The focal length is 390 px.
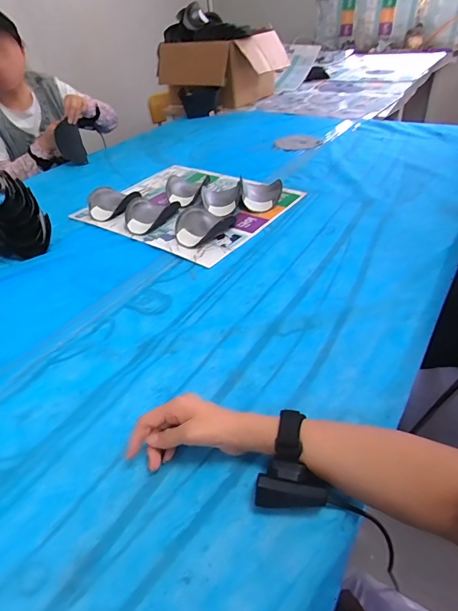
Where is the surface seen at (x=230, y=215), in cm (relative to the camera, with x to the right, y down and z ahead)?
(0.4, -21.1, 90.6)

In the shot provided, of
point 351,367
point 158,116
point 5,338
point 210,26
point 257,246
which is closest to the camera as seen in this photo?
point 351,367

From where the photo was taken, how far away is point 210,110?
1.841m

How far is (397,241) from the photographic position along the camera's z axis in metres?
0.784

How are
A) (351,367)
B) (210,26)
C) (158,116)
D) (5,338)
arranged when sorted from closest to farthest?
(351,367), (5,338), (210,26), (158,116)

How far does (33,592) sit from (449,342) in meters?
1.008

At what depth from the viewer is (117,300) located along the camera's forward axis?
2.326ft

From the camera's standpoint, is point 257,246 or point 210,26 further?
point 210,26

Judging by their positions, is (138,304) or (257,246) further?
(257,246)

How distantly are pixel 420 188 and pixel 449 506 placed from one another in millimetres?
883

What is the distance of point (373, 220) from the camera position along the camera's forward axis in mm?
823

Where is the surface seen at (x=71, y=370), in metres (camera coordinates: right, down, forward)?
(-0.233, 0.096, 0.572)

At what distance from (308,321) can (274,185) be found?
510 mm

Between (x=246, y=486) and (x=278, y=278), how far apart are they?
0.369m

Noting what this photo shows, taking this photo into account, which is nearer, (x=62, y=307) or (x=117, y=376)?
(x=117, y=376)

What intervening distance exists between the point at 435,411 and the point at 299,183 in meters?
0.973

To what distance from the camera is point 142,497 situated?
41.9 centimetres

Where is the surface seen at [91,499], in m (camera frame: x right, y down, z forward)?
(-0.152, 0.213, 0.427)

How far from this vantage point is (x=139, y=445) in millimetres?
435

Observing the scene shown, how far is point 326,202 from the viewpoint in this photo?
999mm

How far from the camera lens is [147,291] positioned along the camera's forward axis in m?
0.718

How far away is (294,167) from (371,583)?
1.052m

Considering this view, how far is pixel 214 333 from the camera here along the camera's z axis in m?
0.615
